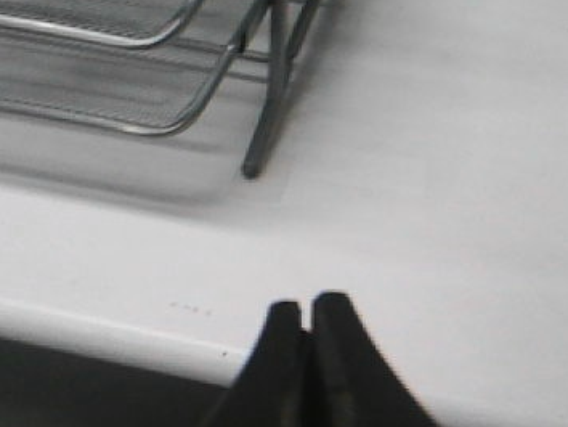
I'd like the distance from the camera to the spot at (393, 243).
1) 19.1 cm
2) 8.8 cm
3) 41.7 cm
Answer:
3
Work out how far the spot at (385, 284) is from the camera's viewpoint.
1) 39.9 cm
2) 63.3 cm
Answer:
1
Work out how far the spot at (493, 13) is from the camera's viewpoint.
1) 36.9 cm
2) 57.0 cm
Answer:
2
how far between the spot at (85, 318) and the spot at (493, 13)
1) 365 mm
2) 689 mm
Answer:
1
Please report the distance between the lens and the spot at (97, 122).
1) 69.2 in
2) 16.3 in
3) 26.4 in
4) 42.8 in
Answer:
2
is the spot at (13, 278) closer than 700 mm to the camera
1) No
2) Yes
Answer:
2
